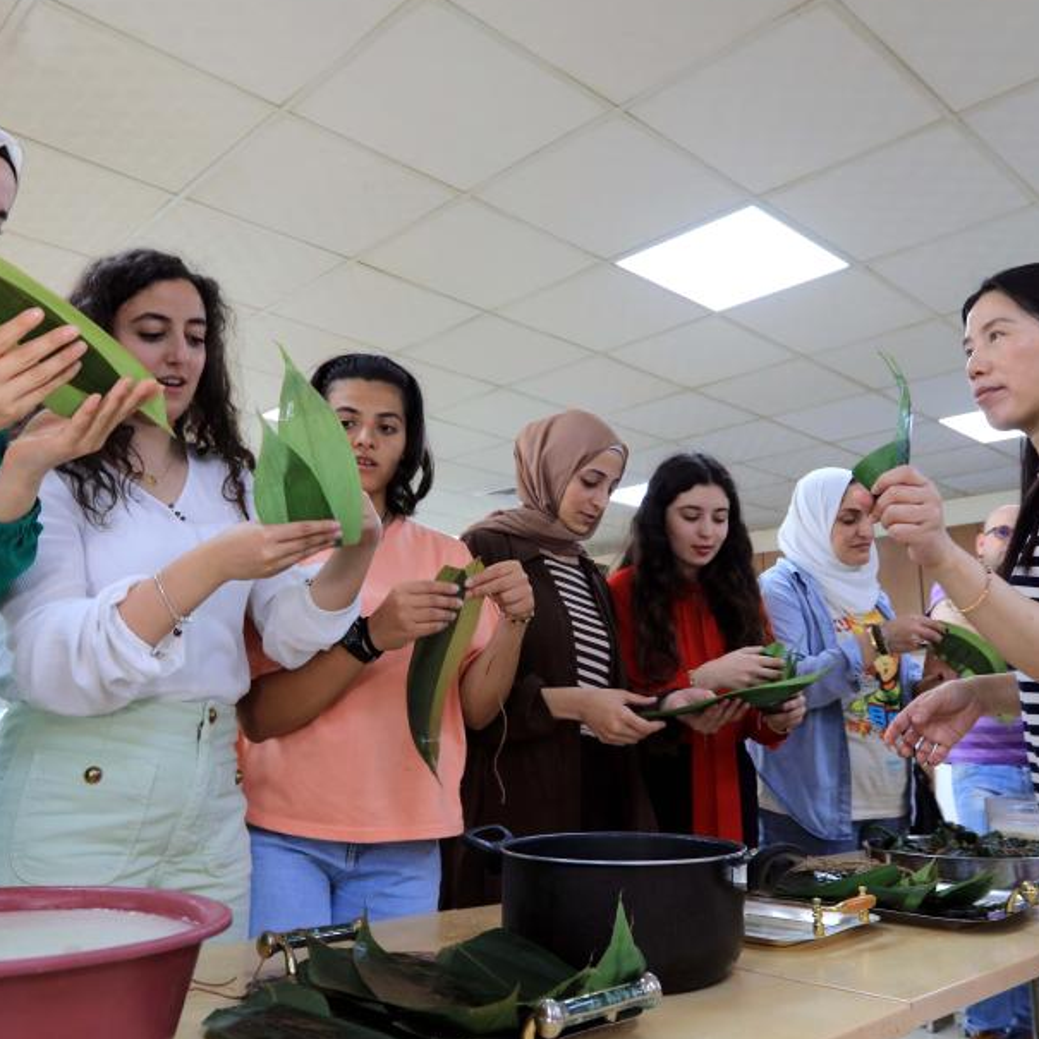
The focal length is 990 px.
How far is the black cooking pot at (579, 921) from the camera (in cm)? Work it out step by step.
Endpoints: (461, 840), (746, 864)
Actual size: about 24.0 cm
Size in pixels = sqrt((746 - 461)^2 + (864 - 840)^2) = 286 px
Depth = focal length * actual size / size in pixels = 990 * 24.0 / 286 = 83.1 cm
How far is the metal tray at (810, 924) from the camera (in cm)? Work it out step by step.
Endpoints: (743, 919), (878, 919)
Actual size: about 14.8 cm
Size in pixels = 878 - 743 = 135 px
Depth = focal length * actual size / size in pixels = 990 * 14.8 / 135 = 108.5 cm
